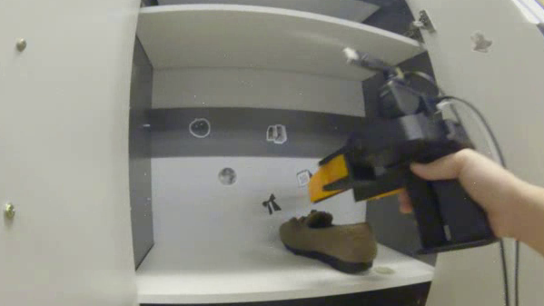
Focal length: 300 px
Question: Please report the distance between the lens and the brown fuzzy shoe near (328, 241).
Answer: 431 millimeters.

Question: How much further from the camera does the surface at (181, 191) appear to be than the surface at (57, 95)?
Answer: 444 millimeters.

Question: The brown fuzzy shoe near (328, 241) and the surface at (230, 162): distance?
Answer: 300 millimeters.

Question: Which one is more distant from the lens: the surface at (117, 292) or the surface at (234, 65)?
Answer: The surface at (234, 65).

